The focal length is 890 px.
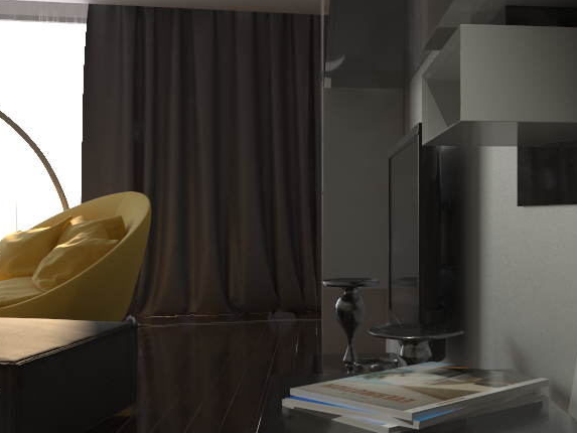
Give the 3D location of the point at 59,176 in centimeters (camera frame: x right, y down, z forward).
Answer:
(-188, -33, 783)

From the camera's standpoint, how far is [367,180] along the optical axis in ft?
13.9

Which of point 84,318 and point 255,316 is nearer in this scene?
point 84,318

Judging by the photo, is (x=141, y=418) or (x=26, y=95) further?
(x=26, y=95)

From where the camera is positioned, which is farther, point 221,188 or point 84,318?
point 221,188

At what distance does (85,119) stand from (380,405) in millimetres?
6523

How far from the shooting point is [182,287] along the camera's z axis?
7581 millimetres

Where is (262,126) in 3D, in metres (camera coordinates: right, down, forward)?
(-0.21, -0.76, 7.62)

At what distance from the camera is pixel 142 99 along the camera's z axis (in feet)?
24.7

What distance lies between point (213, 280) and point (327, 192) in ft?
11.3

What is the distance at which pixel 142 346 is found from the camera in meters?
5.93

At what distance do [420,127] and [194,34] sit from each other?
209 inches

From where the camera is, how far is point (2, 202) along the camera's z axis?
7.77 meters

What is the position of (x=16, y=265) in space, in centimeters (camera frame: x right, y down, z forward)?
(-166, 30, 584)

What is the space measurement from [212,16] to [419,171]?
5.37 m

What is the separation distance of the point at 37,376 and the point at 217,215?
4459 mm

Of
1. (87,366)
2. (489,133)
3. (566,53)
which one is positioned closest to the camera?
(566,53)

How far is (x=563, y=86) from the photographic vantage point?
120cm

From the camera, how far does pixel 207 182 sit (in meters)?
7.47

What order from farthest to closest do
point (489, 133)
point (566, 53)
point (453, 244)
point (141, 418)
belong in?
point (141, 418)
point (453, 244)
point (489, 133)
point (566, 53)

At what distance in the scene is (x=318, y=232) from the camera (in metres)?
7.56

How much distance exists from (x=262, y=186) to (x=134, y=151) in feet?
3.47

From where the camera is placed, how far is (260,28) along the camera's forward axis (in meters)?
7.58
